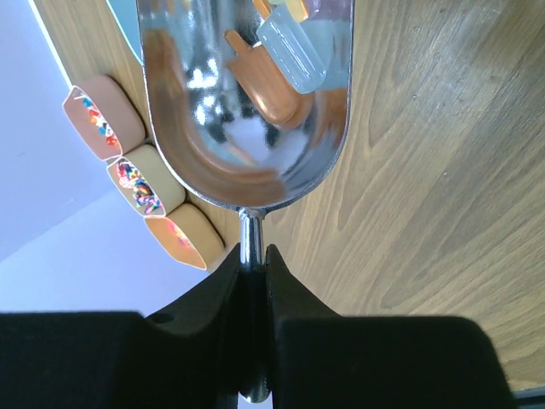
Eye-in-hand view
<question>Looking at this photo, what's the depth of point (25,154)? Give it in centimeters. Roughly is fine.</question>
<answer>64</answer>
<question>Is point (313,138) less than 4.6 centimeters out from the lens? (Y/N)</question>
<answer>N.</answer>
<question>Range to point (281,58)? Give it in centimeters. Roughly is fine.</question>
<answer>10</answer>
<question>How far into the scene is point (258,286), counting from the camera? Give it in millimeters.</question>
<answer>101</answer>
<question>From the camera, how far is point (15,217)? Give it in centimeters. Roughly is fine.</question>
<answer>70</answer>
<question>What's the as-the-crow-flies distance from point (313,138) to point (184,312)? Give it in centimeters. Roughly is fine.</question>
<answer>6</answer>
